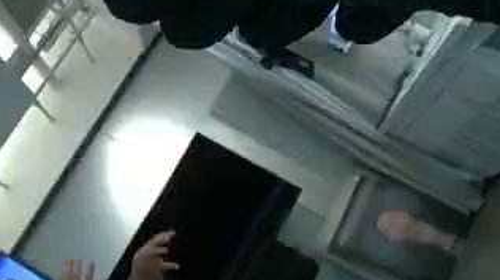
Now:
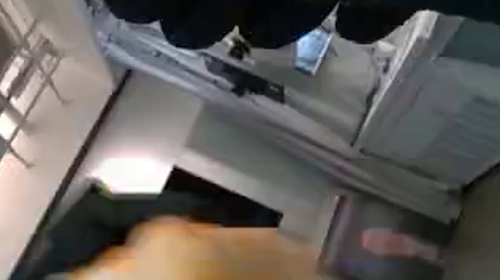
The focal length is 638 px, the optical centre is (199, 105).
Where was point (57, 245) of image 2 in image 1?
moved
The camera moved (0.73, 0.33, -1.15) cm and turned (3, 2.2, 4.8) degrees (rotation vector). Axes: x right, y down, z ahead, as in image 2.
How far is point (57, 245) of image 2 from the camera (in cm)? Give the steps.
In image 1: it moved, so can't triangulate
Depth ~ 20.4 cm
